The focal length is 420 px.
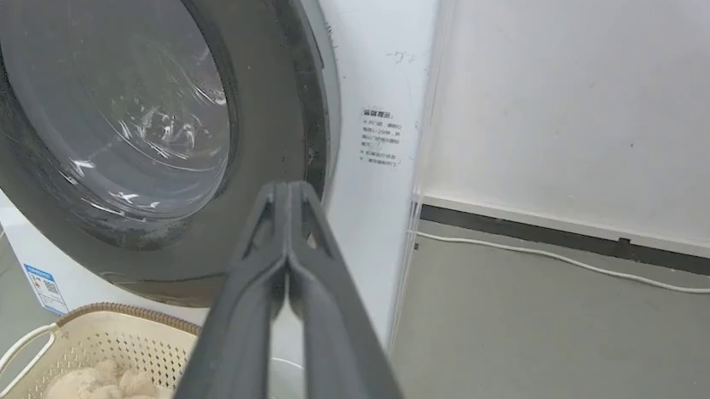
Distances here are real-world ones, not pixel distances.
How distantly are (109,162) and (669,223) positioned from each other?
3.267ft

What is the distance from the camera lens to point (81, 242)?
1.501 feet

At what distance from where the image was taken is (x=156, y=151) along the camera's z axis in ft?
1.488

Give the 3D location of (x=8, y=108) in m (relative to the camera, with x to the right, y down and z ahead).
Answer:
(-0.406, -0.106, 0.421)

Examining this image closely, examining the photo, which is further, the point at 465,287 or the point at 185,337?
the point at 465,287

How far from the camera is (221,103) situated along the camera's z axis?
0.390 m

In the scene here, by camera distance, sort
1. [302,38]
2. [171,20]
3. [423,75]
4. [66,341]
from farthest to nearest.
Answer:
[66,341]
[171,20]
[423,75]
[302,38]

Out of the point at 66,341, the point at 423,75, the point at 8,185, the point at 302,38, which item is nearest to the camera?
the point at 302,38

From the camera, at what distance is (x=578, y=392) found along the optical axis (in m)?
0.711

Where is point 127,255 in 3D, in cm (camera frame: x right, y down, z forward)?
(-25.4, 6.4, 44.0)

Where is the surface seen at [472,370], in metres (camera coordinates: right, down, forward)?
(0.182, 0.271, 0.729)

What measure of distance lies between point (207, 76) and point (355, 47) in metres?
0.159

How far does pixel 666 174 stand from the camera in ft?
2.793

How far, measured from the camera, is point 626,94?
0.788 m

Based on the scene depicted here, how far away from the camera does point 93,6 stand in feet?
1.191

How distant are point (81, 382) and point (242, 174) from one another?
375 millimetres

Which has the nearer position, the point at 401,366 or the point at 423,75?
the point at 423,75

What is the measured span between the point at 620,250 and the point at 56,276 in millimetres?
1061

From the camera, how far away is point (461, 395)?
0.690 metres

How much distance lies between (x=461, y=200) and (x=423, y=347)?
1.166 feet

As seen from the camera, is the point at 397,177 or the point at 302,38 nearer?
the point at 302,38

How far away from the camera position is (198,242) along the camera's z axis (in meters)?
0.406

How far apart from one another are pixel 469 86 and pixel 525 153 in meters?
0.177
